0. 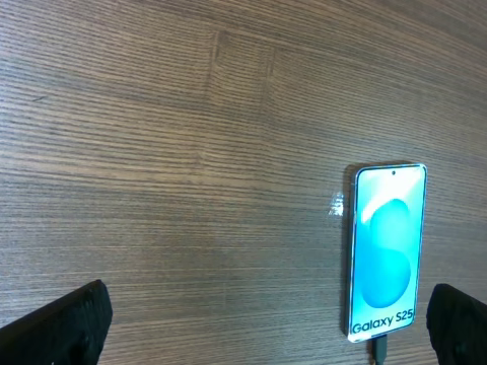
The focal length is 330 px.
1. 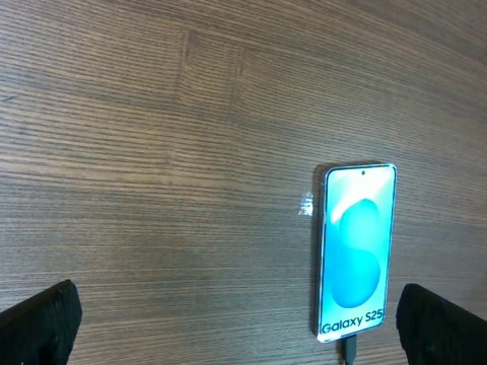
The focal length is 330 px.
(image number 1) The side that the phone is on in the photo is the right.
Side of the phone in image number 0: right.
